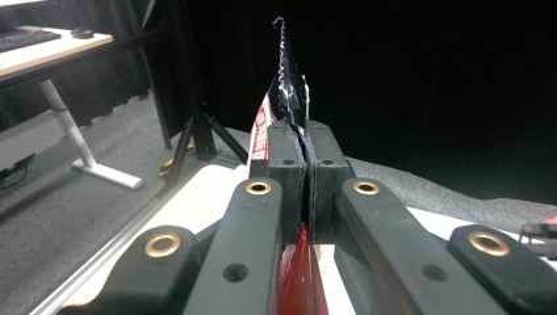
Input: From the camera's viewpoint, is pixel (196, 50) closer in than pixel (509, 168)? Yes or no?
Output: no
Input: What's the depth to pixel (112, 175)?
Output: 1.61m
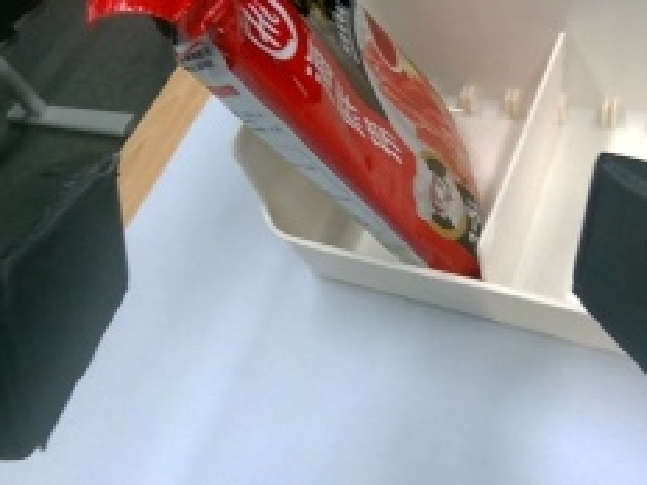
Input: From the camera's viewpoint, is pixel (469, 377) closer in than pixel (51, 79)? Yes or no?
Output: yes
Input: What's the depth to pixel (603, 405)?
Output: 0.26m
